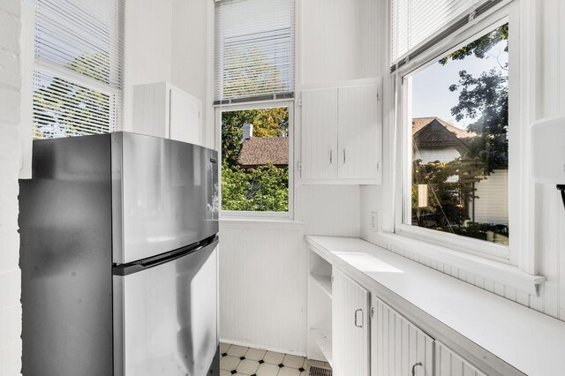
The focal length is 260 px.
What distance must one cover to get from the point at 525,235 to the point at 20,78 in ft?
5.35

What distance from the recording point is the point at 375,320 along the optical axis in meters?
1.17

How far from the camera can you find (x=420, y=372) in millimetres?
873

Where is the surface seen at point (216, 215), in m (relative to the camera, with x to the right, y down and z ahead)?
(-0.40, 0.17, 1.58)

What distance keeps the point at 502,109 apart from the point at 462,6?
531mm

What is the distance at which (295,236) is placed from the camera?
7.02 feet

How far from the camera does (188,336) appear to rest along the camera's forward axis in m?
1.25

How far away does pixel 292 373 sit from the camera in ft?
6.22

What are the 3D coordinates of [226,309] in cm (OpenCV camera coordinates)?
(-49, 106, 227)

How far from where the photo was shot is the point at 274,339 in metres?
2.16

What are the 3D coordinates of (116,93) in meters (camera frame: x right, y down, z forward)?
(-1.20, -0.69, 1.89)

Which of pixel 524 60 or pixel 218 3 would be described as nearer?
pixel 524 60

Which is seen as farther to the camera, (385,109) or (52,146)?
(385,109)

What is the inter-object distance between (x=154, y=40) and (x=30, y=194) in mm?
1732

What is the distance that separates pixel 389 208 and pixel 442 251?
544mm

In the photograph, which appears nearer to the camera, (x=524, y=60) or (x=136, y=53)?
(x=524, y=60)

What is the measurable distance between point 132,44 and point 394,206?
89.5 inches

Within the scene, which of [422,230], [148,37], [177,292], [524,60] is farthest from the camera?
[148,37]

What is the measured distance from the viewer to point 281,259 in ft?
7.08

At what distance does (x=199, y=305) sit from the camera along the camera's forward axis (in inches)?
53.4

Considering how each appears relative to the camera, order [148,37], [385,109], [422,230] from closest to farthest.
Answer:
[422,230] → [385,109] → [148,37]

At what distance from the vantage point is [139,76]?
6.77 feet

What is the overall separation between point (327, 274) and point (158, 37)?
97.4 inches
